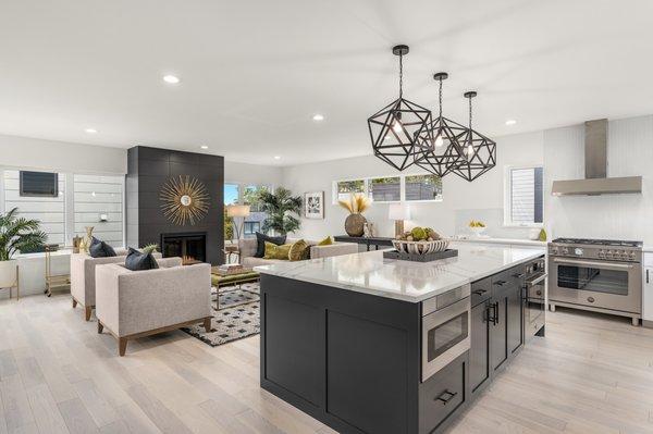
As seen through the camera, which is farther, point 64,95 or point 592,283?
point 592,283

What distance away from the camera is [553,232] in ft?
16.9

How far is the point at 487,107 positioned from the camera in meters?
4.16

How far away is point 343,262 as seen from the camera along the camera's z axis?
9.34 ft

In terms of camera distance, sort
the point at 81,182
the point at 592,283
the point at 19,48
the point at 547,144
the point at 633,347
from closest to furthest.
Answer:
1. the point at 19,48
2. the point at 633,347
3. the point at 592,283
4. the point at 547,144
5. the point at 81,182

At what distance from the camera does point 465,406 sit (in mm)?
2225

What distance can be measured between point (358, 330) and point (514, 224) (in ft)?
15.0

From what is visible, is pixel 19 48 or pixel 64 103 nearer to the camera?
pixel 19 48

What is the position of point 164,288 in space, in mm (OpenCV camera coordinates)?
(-1556, 692, 3457)

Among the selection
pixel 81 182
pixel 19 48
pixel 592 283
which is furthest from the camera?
pixel 81 182

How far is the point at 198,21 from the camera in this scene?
232 centimetres

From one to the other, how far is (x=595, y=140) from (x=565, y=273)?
177cm

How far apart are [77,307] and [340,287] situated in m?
4.56

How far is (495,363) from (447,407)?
2.61ft

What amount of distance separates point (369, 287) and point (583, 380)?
85.9 inches

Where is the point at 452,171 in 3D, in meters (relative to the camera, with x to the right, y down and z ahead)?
(1.26, -0.46, 3.60)

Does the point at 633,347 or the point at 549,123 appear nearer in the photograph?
the point at 633,347

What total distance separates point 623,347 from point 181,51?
4767 millimetres

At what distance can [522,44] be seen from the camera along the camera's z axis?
2.62 meters

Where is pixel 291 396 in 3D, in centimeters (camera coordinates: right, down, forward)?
(-23, 119, 237)

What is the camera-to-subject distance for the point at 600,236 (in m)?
4.80

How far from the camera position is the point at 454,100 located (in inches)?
154

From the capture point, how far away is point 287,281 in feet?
7.82
